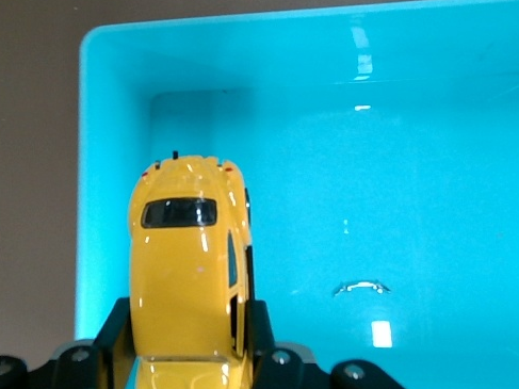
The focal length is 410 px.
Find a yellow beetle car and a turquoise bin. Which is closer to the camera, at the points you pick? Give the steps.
Yellow beetle car: pixel (189, 211), depth: about 13.8 cm
Turquoise bin: pixel (390, 131), depth: about 30.7 cm
Depths: 13.8 < 30.7
Answer: yellow beetle car
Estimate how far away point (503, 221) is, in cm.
29.1
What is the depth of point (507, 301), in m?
0.286
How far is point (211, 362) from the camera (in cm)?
13.8
